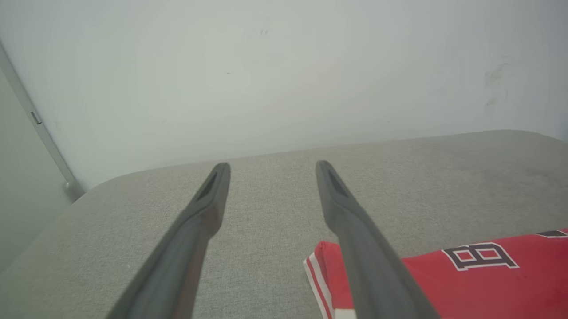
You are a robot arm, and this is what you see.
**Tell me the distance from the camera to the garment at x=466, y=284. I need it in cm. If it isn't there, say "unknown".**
20.4

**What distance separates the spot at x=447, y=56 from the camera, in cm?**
63.6

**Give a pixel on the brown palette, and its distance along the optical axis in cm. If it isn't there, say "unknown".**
unknown

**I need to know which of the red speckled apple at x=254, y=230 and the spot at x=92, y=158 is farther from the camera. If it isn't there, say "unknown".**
unknown

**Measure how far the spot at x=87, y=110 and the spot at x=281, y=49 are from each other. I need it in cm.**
58.1

